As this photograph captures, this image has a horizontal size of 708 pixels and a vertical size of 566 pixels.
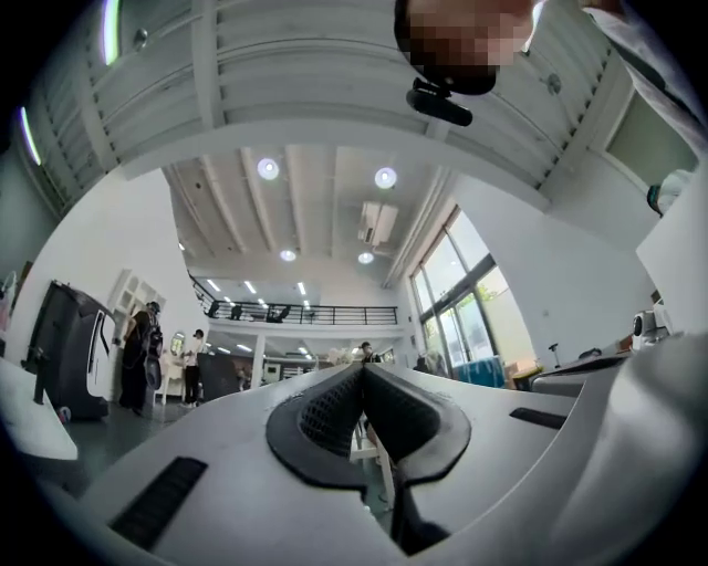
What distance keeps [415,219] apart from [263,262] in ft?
20.199

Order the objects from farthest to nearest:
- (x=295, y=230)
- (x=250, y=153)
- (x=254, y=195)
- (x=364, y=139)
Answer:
(x=295, y=230), (x=254, y=195), (x=250, y=153), (x=364, y=139)

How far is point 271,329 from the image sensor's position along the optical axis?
17.841 ft

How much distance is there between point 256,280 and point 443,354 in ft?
23.190

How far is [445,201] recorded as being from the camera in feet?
12.008

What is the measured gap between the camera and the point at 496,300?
8.579 feet

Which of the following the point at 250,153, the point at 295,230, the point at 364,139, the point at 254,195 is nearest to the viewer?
the point at 364,139

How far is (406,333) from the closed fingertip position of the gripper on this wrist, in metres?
6.078

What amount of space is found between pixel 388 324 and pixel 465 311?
129.46 inches

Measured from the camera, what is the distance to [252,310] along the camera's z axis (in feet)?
20.268

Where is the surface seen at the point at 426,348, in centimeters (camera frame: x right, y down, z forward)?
(210.2, 206.1, 473.5)

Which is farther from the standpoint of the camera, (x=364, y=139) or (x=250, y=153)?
(x=250, y=153)

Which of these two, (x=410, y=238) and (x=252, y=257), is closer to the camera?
(x=410, y=238)

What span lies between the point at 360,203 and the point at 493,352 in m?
5.283

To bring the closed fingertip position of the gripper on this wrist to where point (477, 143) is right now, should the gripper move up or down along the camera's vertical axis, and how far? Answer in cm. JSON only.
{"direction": "up", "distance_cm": 139.1}

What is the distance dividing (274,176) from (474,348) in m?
5.831

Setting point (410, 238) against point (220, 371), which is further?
point (410, 238)

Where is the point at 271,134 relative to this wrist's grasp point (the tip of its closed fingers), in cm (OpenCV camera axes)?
(-62.2, -110.8, 78.0)

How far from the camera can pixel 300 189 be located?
475.5 cm

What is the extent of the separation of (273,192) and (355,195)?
2.688 metres

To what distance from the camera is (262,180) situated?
438.7cm

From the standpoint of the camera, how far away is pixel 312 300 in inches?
285.60

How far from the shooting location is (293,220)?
227.21 inches

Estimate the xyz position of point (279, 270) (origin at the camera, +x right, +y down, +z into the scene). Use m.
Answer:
(-3.270, -0.475, 6.630)

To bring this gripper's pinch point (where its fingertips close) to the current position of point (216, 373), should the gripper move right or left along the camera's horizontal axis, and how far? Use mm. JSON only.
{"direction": "left", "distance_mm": 1092}

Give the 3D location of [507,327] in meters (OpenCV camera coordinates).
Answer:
(2.601, 0.806, 2.302)

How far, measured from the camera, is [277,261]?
22.306ft
